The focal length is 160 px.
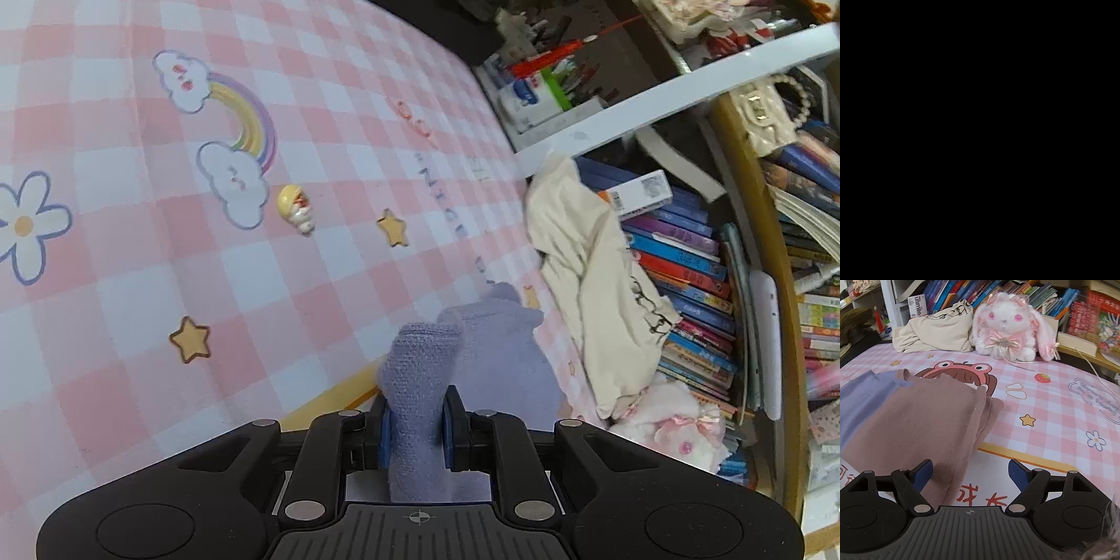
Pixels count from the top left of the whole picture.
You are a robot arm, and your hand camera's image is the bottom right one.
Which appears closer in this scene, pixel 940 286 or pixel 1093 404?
pixel 1093 404

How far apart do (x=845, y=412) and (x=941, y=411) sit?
0.667 ft

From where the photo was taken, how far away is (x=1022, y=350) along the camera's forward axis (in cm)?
35.3

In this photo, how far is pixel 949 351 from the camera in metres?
0.436

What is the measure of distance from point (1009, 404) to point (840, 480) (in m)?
0.315

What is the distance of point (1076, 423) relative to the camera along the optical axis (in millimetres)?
241

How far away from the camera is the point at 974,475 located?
0.189 metres

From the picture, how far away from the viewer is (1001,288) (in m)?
0.370

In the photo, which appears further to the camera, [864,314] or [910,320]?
[864,314]

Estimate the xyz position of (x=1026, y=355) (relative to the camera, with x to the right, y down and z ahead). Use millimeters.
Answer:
(113, -158, 357)

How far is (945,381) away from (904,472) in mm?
219

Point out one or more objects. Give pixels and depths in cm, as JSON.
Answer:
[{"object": "two-tone garment", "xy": [914, 417], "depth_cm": 21.8}, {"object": "cream garment", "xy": [936, 334], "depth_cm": 44.0}, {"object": "fluffy pink-and-white bunny plush", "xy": [1007, 327], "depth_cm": 31.8}, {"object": "pink-and-white checked bedsheet", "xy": [1049, 408], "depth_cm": 26.4}]

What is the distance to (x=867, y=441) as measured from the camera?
18.7 centimetres

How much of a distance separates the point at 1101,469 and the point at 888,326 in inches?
35.08

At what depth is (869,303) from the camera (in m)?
0.541

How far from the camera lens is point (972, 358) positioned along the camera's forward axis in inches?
15.56

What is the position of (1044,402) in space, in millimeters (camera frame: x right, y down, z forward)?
(117, -32, 275)

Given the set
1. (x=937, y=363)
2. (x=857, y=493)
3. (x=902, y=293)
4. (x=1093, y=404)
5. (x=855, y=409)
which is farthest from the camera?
(x=902, y=293)
